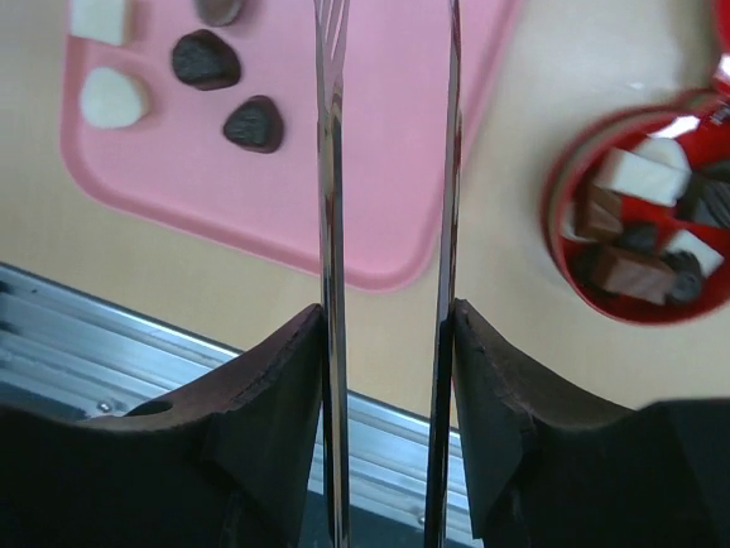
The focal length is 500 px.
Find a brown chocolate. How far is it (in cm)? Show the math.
Position in the image: (644, 277)
Edges: (596, 266), (673, 285)
Apparent span = √((673 − 596)² + (285 − 266)²) = 79 px
Real span ≈ 3.8 cm
Distance = focal length × real span / apparent span = 500 × 3.8 / 79 = 24.1 cm
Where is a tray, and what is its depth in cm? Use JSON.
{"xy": [169, 169], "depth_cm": 28.7}
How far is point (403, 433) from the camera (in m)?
0.338
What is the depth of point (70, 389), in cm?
34.7
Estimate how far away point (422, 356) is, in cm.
31.7
